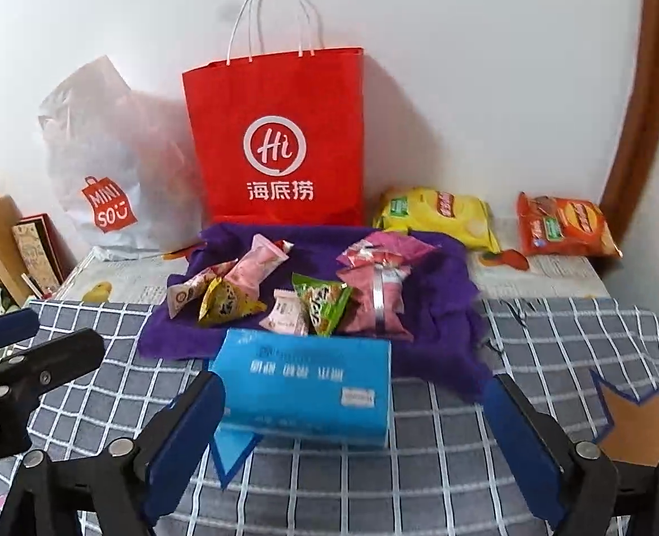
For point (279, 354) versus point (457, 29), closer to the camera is point (279, 354).
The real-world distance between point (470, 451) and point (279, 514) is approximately 0.173 m.
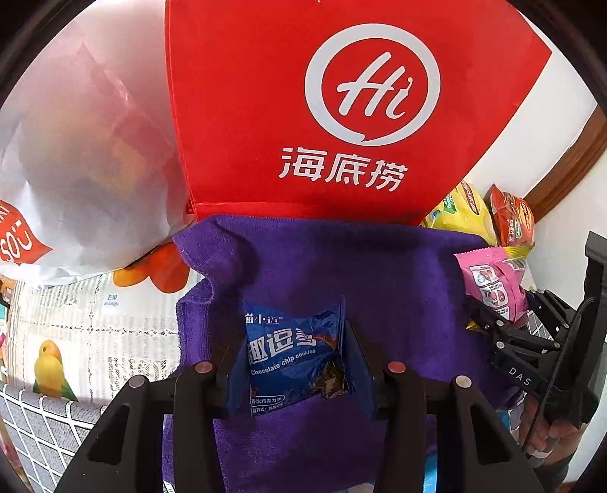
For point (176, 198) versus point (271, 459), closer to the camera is point (271, 459).
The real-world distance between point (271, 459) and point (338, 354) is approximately 0.099 m.
